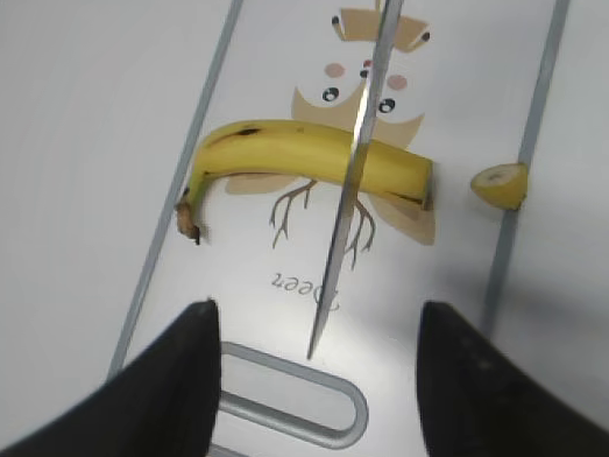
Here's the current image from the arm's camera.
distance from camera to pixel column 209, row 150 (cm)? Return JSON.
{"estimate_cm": 36.1}

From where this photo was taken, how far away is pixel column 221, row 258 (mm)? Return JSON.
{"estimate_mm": 381}

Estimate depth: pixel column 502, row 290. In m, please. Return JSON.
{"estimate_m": 0.344}

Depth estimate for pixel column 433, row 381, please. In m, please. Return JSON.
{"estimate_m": 0.107}

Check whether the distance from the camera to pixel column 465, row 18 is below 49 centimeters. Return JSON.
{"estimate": true}

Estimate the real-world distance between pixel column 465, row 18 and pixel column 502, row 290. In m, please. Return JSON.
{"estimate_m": 0.176}

